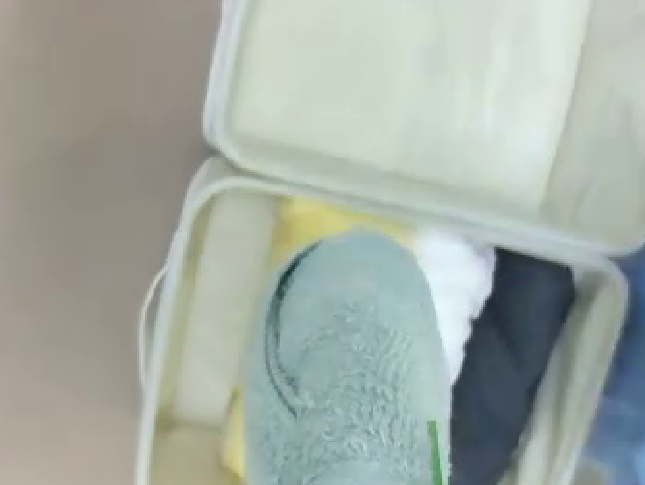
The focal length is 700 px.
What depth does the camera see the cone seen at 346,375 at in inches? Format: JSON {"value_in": 5.6}
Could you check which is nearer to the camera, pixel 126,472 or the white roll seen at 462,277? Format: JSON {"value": "white roll seen at 462,277"}
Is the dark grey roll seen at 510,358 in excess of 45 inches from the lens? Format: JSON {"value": false}
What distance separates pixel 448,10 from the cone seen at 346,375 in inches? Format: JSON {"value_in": 16.3}
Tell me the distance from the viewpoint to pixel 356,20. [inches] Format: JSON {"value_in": 19.1}
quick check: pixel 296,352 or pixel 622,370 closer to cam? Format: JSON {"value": "pixel 296,352"}
